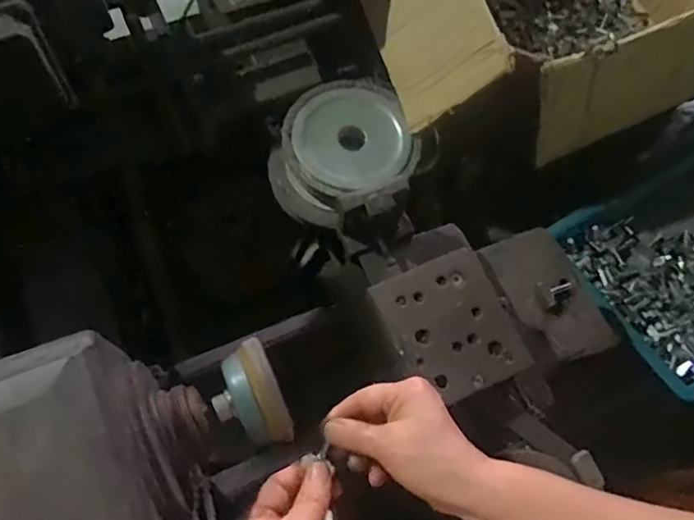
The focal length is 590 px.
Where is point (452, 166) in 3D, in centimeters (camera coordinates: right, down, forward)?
(13.4, -11.9, 75.3)

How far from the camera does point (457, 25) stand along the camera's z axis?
669 millimetres

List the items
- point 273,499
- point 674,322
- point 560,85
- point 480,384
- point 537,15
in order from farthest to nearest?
point 537,15 → point 674,322 → point 560,85 → point 480,384 → point 273,499

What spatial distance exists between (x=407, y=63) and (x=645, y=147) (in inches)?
14.99

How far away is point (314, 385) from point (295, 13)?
0.523 metres

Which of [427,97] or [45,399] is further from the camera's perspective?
[427,97]

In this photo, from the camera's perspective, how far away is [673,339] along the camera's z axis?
2.287 feet

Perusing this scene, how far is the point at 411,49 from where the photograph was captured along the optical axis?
704mm

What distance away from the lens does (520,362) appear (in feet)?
1.527

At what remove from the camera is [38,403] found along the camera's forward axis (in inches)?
12.98

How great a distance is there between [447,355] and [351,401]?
9.2cm

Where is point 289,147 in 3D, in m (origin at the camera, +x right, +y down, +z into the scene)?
(-0.068, -0.133, 0.690)

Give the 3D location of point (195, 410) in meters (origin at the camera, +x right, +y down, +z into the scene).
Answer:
(-0.104, 0.103, 0.401)

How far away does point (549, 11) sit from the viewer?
79.7 centimetres

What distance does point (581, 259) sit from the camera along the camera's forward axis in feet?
2.453

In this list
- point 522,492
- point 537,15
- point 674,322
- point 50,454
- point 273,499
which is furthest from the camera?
point 537,15

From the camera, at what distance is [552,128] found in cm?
67.8

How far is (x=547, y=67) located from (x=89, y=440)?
55.3 centimetres

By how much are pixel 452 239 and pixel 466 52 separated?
0.780 ft

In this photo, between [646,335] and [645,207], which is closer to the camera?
[646,335]

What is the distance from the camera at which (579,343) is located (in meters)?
0.566

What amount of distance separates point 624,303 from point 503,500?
44.3 cm

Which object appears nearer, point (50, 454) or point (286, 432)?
point (50, 454)
